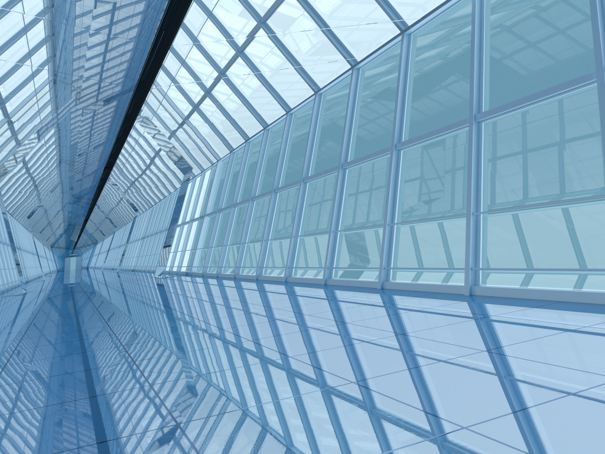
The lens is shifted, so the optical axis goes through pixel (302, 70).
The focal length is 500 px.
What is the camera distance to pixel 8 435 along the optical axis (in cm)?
260

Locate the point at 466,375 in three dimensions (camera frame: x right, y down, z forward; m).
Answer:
(0.93, 1.73, 2.84)

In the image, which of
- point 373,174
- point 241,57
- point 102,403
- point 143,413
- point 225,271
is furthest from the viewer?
point 373,174

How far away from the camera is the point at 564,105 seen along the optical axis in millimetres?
52388

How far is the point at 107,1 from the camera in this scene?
5.89 metres

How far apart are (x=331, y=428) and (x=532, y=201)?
170 feet

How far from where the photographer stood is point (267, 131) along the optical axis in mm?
16589

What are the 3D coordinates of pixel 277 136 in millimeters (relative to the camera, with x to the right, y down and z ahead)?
(-1855, 4816, 36953)

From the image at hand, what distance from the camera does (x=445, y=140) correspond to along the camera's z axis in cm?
4618

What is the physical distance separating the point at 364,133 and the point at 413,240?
9191 millimetres

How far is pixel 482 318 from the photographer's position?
4470 mm

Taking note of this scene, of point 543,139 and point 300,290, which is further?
point 543,139

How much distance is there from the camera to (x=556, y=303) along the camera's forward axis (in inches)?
192

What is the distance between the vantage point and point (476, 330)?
4.00 meters

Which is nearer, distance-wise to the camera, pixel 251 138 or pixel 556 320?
pixel 556 320

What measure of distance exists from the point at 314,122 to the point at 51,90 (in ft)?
20.4

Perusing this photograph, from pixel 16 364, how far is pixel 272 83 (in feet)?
22.9

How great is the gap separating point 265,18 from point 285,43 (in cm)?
143

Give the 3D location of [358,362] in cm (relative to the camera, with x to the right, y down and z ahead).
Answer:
(38, 197, 338)

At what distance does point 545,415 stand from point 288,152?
33996 mm

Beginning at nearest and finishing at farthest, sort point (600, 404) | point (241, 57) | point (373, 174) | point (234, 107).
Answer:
point (600, 404) < point (241, 57) < point (234, 107) < point (373, 174)

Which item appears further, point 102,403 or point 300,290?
point 300,290

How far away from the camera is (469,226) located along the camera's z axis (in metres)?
6.41
